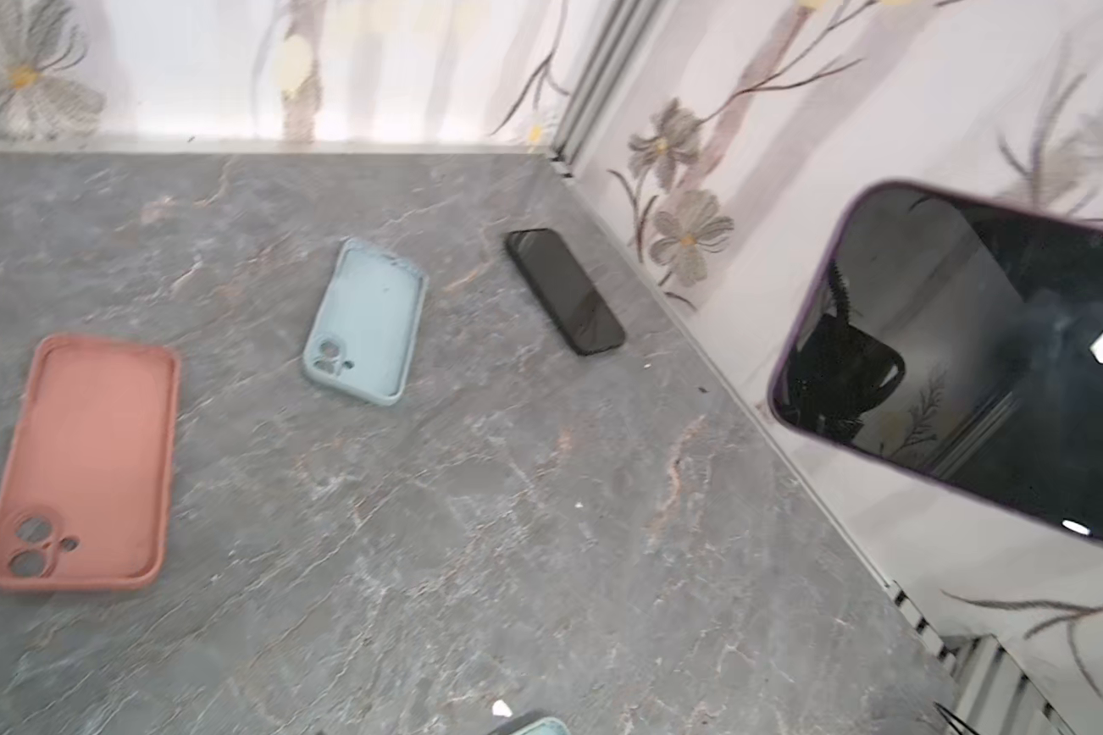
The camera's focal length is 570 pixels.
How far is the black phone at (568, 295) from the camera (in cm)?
59.0
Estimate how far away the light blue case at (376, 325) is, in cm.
44.0
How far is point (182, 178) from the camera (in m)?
0.457
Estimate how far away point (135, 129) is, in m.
0.478
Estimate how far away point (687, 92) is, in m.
0.665
